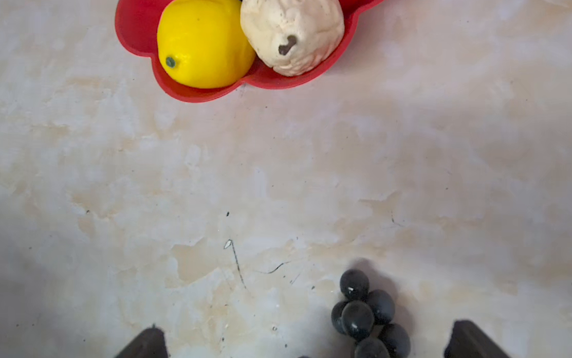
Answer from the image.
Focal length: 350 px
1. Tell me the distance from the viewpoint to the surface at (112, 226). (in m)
about 0.31 metres
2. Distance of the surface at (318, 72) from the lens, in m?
about 0.22 metres
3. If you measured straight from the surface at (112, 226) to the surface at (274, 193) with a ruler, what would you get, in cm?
about 15 centimetres
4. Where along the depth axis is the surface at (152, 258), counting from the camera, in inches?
about 11 inches
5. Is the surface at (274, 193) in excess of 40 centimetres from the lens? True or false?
false
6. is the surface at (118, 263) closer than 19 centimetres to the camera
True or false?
false
